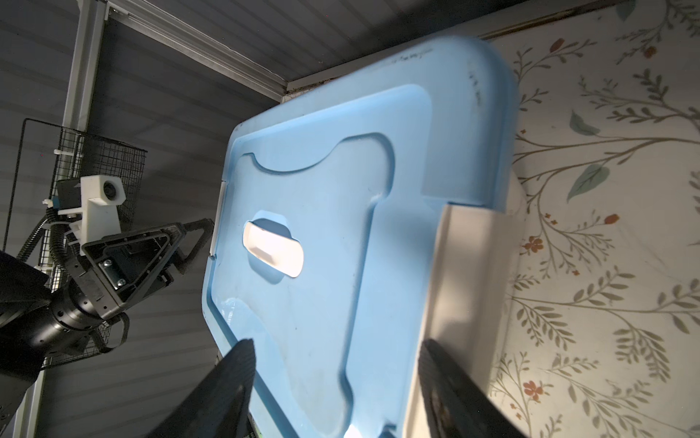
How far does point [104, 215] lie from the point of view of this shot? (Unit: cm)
27.8 centimetres.

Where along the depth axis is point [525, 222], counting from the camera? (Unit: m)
0.223 metres.

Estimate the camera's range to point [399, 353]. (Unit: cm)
11.1 centimetres.

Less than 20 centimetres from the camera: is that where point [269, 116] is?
No.

